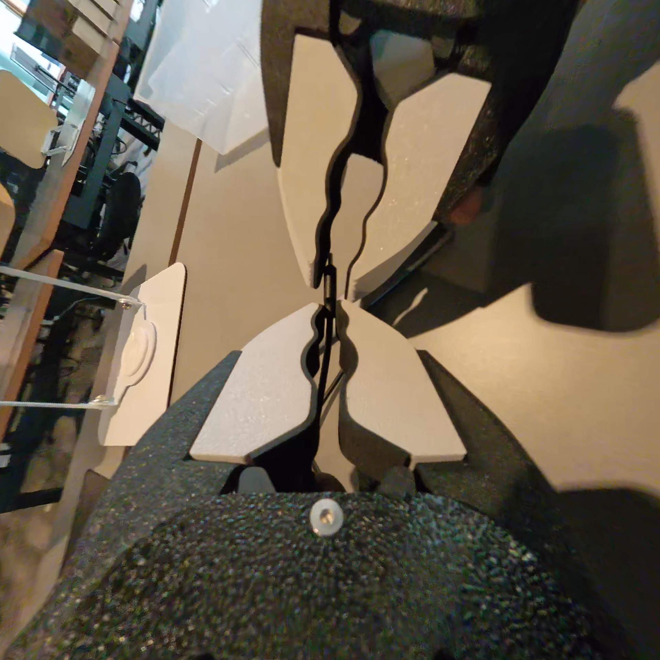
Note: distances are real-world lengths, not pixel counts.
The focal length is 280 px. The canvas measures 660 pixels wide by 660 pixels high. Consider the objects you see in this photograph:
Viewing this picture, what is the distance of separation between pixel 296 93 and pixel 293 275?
0.493 feet

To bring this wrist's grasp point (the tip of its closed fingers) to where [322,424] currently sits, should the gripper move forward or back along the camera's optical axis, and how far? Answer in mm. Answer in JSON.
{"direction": "forward", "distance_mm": 48}

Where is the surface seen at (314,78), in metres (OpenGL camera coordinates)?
(-0.006, 0.088, -0.097)

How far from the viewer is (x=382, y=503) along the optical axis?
51mm

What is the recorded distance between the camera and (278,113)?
0.105 meters

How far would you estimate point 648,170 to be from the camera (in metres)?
0.128

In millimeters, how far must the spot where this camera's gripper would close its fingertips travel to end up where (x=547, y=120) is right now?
165

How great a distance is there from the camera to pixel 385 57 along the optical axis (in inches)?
4.02

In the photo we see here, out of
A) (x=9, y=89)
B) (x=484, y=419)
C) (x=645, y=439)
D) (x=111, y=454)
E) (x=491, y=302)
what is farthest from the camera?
(x=9, y=89)

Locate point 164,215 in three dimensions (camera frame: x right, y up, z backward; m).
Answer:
(-0.266, 0.184, -0.445)

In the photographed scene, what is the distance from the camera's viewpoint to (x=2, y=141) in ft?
3.948

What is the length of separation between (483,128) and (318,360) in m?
0.095

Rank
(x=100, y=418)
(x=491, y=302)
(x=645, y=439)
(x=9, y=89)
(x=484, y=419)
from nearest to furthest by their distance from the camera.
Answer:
(x=484, y=419)
(x=645, y=439)
(x=491, y=302)
(x=100, y=418)
(x=9, y=89)

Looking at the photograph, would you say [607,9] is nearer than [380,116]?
No

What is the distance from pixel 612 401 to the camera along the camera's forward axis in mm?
116

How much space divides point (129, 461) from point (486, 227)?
19.1cm

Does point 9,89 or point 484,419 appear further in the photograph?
point 9,89

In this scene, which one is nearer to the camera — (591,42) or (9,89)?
(591,42)

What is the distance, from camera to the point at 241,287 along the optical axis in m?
0.283

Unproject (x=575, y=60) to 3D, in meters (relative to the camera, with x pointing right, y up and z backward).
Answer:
(0.138, 0.152, -0.156)

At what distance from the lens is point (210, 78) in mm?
275

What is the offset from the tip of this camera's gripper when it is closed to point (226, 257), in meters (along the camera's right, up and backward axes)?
(-0.117, 0.070, -0.170)

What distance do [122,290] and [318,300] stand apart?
1.403 ft

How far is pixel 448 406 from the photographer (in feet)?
0.243

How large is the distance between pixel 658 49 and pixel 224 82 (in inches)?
12.76

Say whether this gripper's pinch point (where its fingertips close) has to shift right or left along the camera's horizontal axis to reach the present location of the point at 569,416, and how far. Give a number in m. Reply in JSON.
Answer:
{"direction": "right", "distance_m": 0.107}

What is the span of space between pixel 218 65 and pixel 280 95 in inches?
9.66
